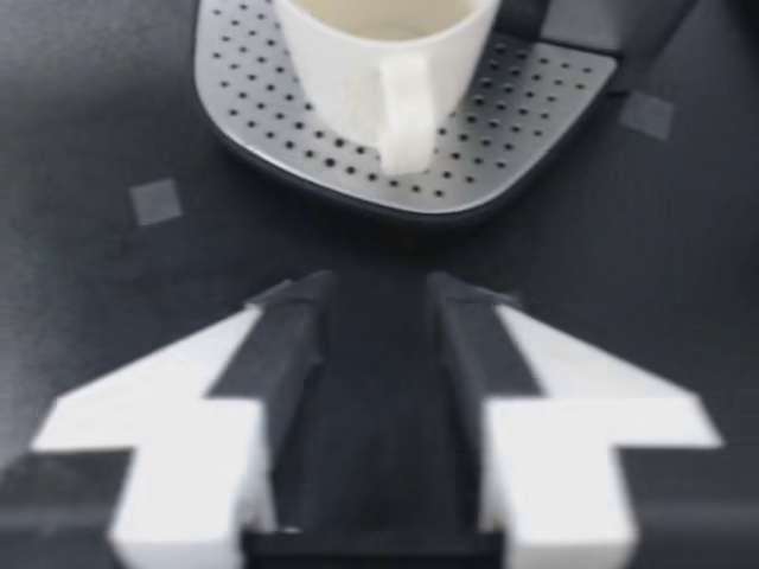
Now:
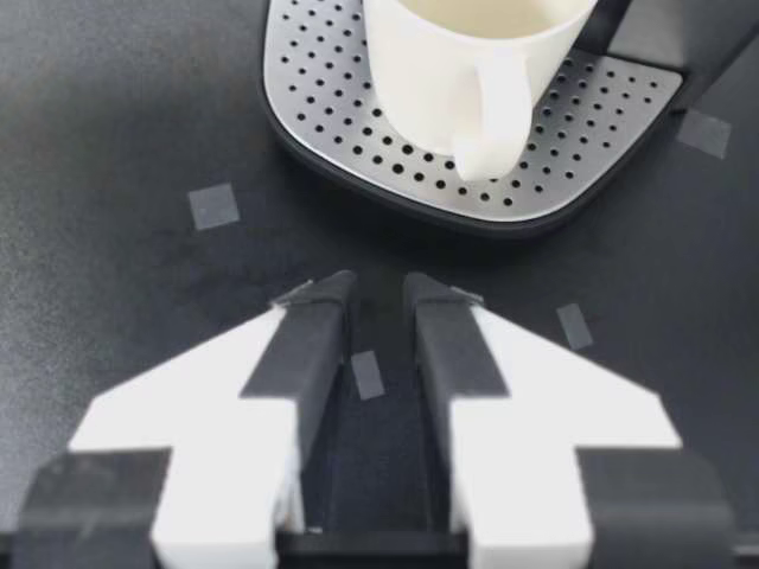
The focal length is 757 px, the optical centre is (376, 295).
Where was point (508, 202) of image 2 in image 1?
[440, 193]
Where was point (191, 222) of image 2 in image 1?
[134, 218]
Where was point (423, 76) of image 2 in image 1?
[338, 76]
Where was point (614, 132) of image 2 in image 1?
[547, 120]
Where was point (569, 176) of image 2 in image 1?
[501, 165]
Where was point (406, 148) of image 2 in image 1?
[337, 142]
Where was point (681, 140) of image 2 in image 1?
[624, 123]
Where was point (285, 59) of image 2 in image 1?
[216, 55]
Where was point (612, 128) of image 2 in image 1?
[544, 116]
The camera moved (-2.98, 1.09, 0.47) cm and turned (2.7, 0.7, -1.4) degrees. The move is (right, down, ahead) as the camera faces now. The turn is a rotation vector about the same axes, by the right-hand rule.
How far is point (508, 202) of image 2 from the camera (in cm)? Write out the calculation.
In image 1: (440, 193)
Lens distortion: small
Corrected for the turn = (440, 193) rotated by (-2.7, -0.7, 1.4) degrees = (432, 231)
Parallax in x = 432 - 508 = -76 px
Pixels from centre = 432 - 376 = 56 px
Depth = (focal length * move right - pixels from centre * move ahead) / parallax = (757 * (-2.98) - 56 * 0.47) / (-76) = (-2255.86 - 26.32) / (-76) = -2282.18 / (-76) = 30.0 cm
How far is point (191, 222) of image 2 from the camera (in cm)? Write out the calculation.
In image 1: (134, 218)
Lens distortion: small
Corrected for the turn = (134, 218) rotated by (-2.7, -0.7, 1.4) degrees = (126, 248)
Parallax in x = 126 - 191 = -65 px
Pixels from centre = 126 - 376 = -250 px
Depth = (focal length * move right - pixels from centre * move ahead) / parallax = (757 * (-2.98) - (-250) * 0.47) / (-65) = (-2255.86 - (-117.5)) / (-65) = -2138.36 / (-65) = 32.9 cm
